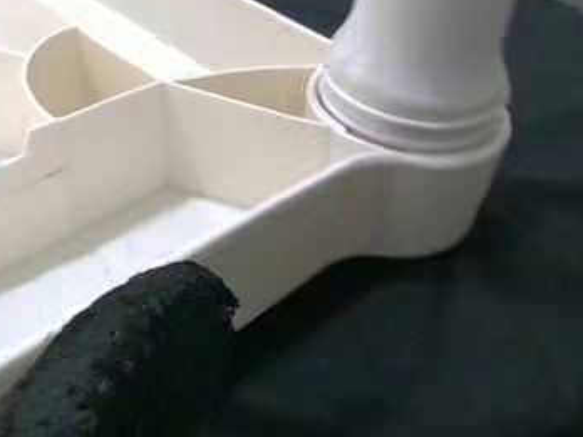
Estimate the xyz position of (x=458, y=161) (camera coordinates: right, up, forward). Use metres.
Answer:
(0.041, 0.014, 0.163)

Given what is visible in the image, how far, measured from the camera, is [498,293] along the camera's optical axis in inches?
6.59

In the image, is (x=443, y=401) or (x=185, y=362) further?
(x=443, y=401)

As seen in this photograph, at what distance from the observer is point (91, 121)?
161 mm

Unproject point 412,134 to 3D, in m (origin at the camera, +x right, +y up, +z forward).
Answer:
(0.029, 0.020, 0.160)

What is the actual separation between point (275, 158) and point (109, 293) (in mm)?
86

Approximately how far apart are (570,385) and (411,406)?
3.9cm

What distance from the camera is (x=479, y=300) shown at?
165 mm

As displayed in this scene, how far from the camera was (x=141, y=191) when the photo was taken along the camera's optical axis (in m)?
0.177

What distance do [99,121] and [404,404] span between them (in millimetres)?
93

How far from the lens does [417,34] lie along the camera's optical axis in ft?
0.487

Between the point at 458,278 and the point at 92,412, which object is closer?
the point at 92,412

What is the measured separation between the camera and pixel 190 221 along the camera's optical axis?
170 millimetres

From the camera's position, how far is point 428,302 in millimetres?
163

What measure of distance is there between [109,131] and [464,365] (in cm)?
9.8

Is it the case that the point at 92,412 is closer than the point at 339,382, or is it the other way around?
the point at 92,412

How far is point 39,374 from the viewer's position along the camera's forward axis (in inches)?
2.72

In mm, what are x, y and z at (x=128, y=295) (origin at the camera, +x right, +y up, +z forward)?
(-19, -9, 84)

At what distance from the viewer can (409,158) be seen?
162 millimetres

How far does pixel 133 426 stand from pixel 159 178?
0.376ft

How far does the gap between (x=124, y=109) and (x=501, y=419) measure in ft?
0.362
